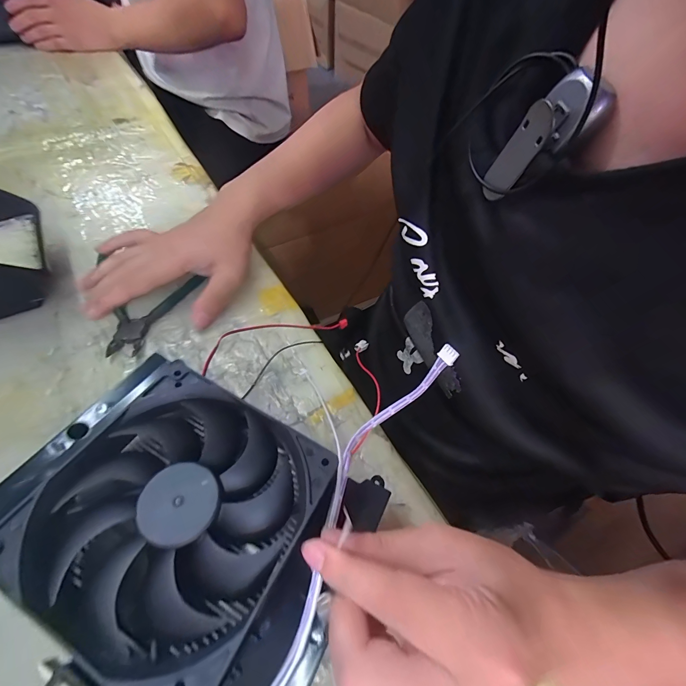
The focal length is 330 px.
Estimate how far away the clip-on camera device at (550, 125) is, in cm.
14.9
